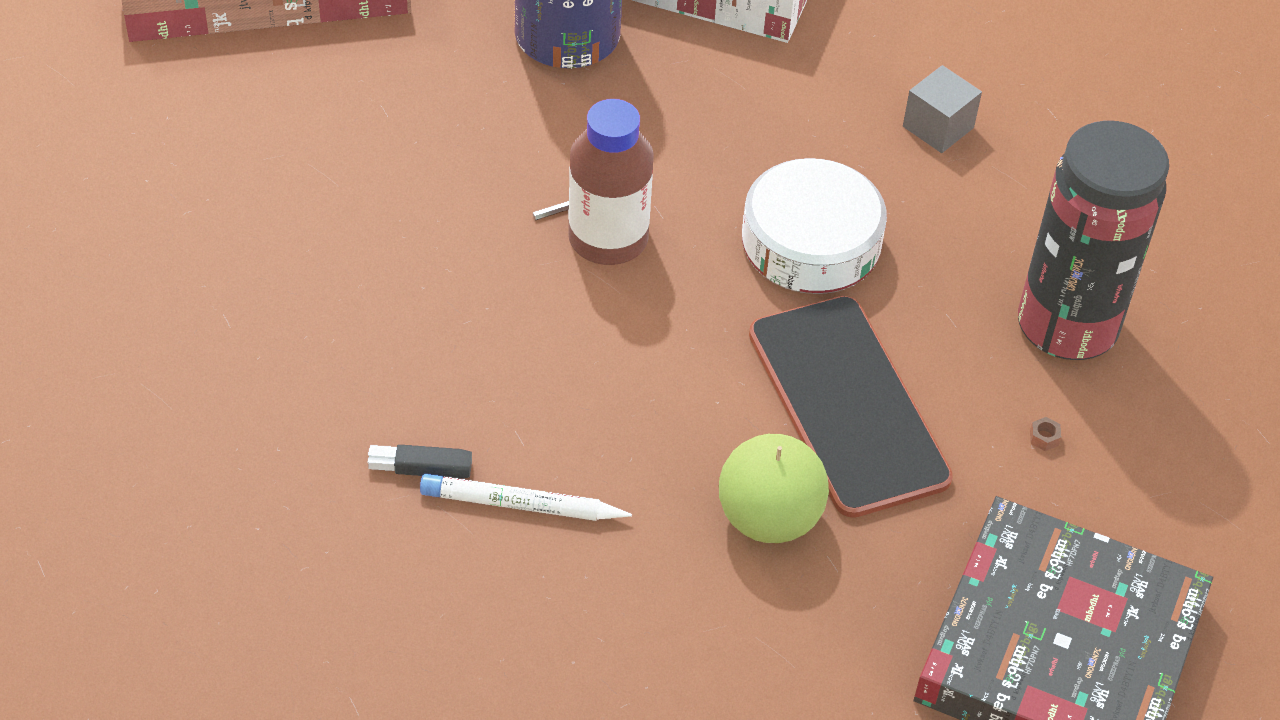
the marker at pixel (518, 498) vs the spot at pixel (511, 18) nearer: The marker at pixel (518, 498).
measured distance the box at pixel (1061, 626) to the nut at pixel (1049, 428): 0.5 feet.
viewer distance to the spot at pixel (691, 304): 4.4 feet.
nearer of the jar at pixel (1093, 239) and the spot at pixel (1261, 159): The jar at pixel (1093, 239).
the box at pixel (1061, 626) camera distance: 3.9 feet.
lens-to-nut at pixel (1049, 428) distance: 4.3 feet.
